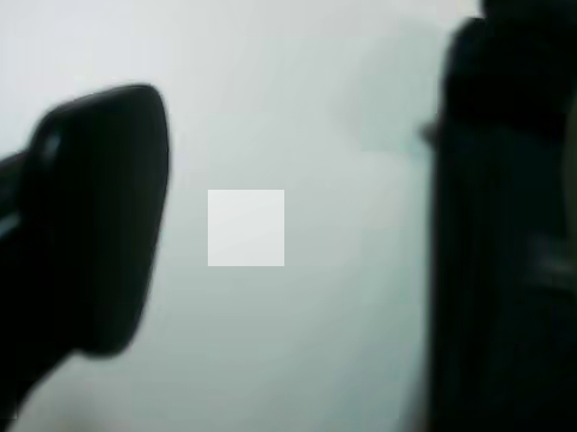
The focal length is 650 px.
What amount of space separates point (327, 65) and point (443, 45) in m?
0.054

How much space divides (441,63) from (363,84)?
0.038 metres

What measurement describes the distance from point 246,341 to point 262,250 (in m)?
0.030

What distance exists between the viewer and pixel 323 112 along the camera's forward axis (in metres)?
0.244

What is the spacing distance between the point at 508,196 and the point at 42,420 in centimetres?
16.2

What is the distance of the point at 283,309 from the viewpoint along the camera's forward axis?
0.219 m

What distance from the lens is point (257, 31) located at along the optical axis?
0.246 metres

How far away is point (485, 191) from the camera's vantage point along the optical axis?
0.227m

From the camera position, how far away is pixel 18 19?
22.6 cm

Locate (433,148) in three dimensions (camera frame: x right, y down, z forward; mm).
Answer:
(57, -27, 250)

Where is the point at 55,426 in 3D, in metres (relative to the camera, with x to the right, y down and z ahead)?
(-0.064, 0.058, 0.195)

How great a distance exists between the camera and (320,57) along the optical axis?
250 mm

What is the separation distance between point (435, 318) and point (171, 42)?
13.6 centimetres

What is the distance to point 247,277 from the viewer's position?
0.720 ft

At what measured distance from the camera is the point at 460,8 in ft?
0.893

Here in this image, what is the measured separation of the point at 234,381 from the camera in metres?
0.210

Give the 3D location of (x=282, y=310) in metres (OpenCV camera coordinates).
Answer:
(-0.001, 0.031, 0.219)

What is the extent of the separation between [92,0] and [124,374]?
5.03 inches
